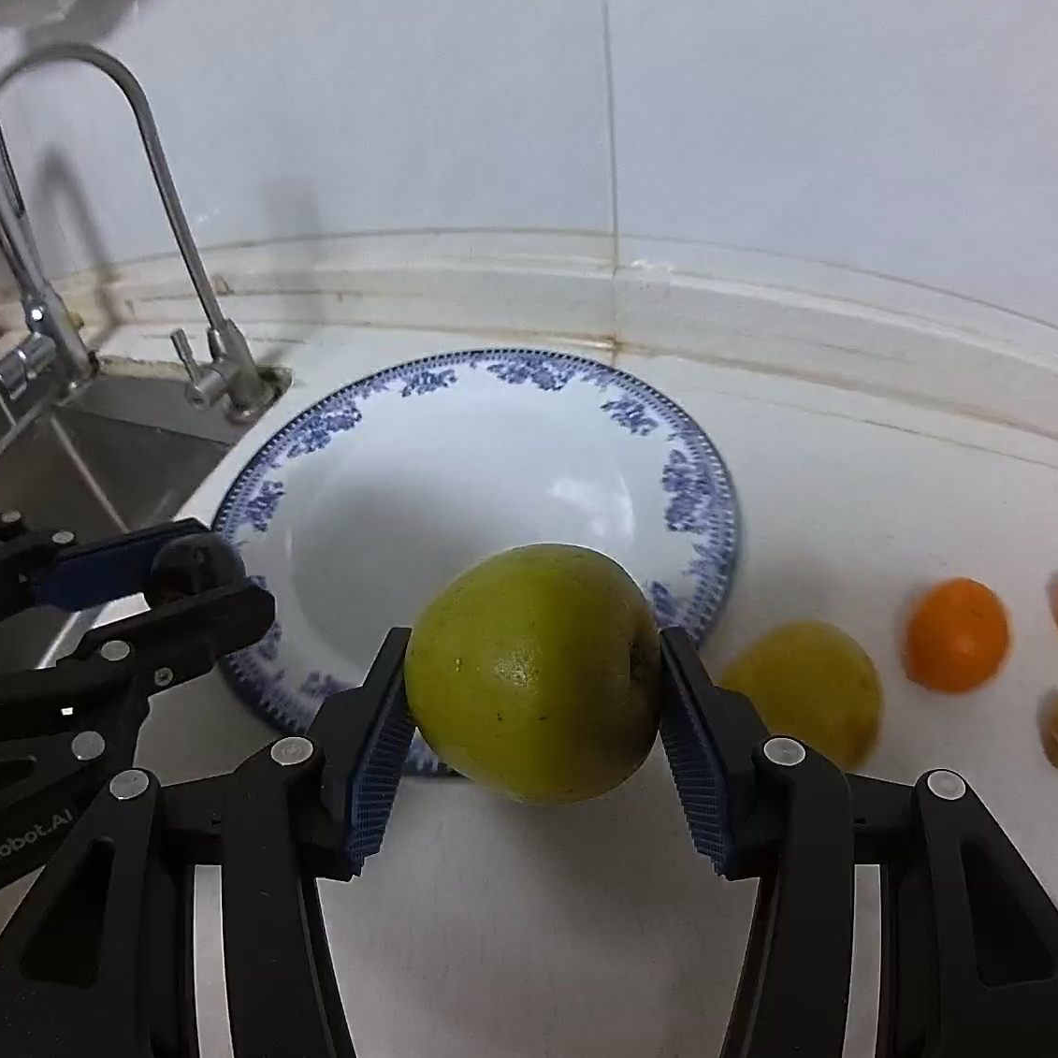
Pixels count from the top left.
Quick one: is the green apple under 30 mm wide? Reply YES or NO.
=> NO
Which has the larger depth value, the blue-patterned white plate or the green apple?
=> the blue-patterned white plate
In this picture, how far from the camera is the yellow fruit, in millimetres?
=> 127 mm
